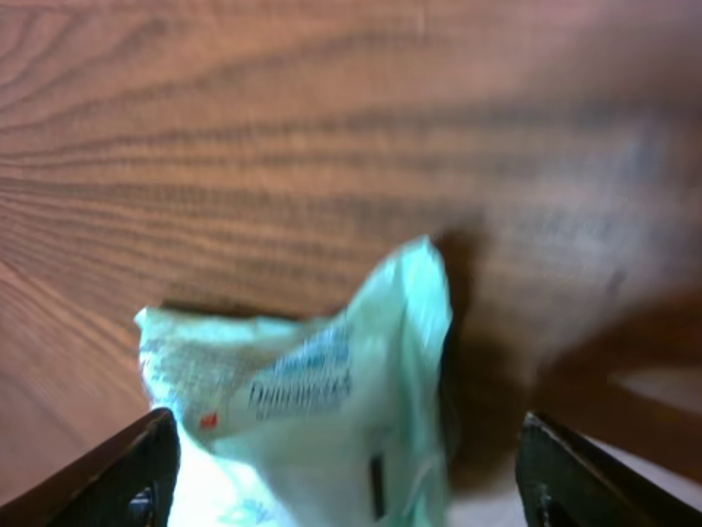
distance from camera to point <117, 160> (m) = 0.176
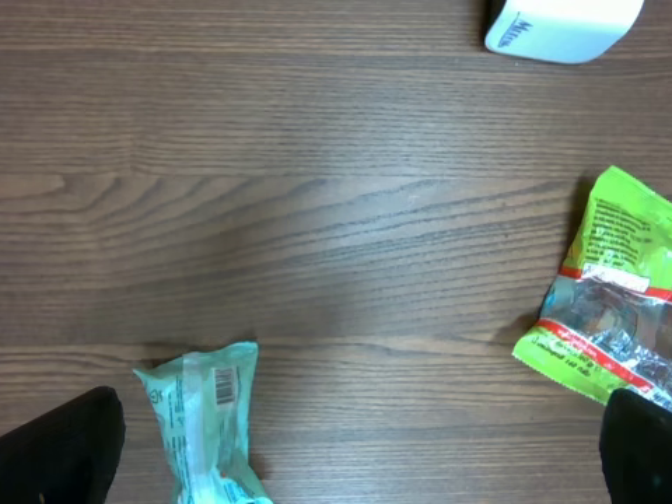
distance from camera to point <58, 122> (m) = 0.331
